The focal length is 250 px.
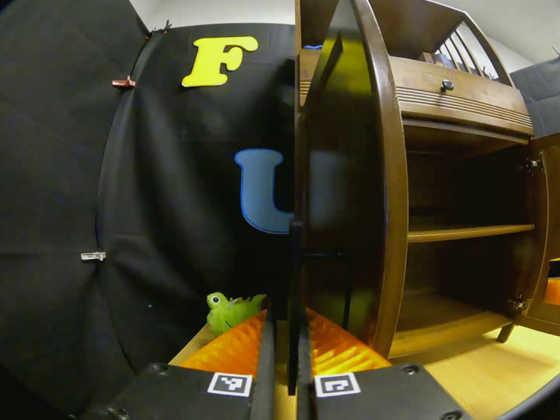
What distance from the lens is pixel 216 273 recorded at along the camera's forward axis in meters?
0.794

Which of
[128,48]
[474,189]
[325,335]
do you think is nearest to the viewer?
[325,335]

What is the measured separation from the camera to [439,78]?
34.0 cm

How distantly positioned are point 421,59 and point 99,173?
1232mm

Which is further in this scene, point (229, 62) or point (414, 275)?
point (229, 62)

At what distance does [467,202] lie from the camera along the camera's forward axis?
592 millimetres

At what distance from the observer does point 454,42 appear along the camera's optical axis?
516mm

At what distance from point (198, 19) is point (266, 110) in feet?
2.631

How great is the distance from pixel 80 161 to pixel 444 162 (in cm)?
117.4

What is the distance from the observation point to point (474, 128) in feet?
1.112

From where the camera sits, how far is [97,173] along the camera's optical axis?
2.271ft

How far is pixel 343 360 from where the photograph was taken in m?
0.074

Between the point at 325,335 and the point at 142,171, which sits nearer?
the point at 325,335

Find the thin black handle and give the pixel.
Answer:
(296,277)

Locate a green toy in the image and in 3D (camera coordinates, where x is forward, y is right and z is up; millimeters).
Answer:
(229, 309), at (458, -101, -230)

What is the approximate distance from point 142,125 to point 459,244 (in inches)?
47.06

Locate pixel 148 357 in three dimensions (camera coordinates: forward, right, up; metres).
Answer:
(0.743, -0.545, -0.709)

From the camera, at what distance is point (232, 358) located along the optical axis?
79mm

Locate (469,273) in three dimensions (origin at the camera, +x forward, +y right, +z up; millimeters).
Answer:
(568, 573, -231)
